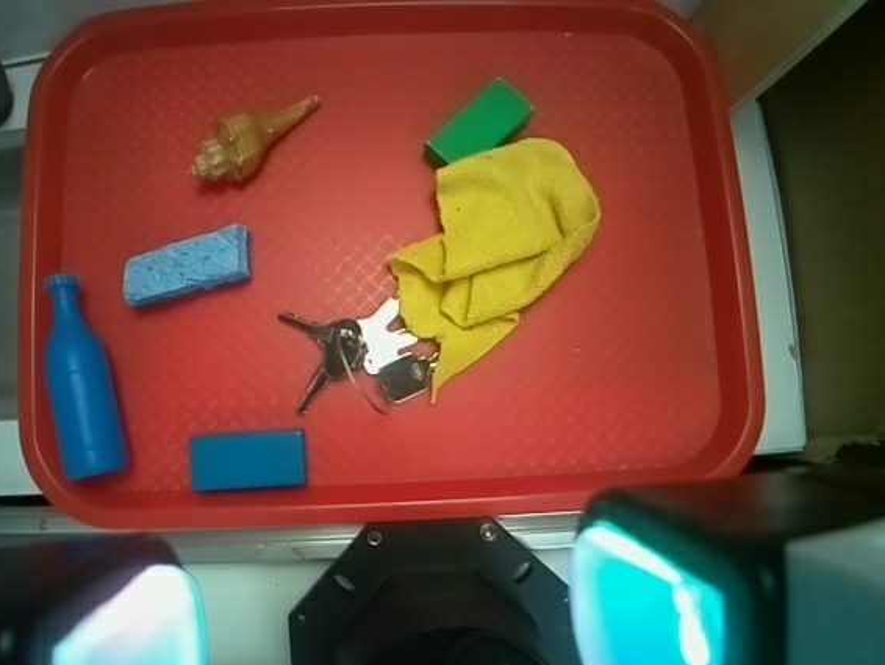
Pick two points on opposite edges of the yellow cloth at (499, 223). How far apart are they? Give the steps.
Physical size ~ 12.7 cm
Opposite edges: (407, 326), (565, 151)
Apparent size = sqrt((565 - 407)**2 + (326 - 151)**2) = 236 px
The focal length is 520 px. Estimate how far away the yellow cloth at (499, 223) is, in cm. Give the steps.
Distance = focal length * physical size / apparent size = 520 * 12.7 / 236 = 28.0 cm
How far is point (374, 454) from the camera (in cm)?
27.9
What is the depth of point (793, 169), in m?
0.28
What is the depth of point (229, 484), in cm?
26.7
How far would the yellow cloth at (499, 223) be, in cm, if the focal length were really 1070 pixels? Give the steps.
Distance = focal length * physical size / apparent size = 1070 * 12.7 / 236 = 57.6 cm
